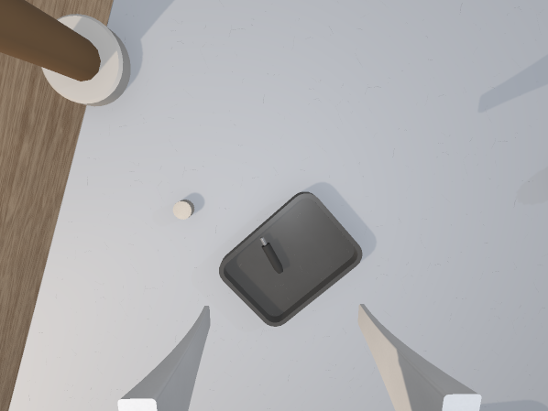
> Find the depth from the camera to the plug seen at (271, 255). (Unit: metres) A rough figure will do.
0.34
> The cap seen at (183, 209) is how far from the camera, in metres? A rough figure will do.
0.33
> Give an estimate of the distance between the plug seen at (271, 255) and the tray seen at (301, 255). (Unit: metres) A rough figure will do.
0.04
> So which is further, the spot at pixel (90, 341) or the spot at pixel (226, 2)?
spot at pixel (90, 341)
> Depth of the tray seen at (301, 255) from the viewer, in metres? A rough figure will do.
0.36
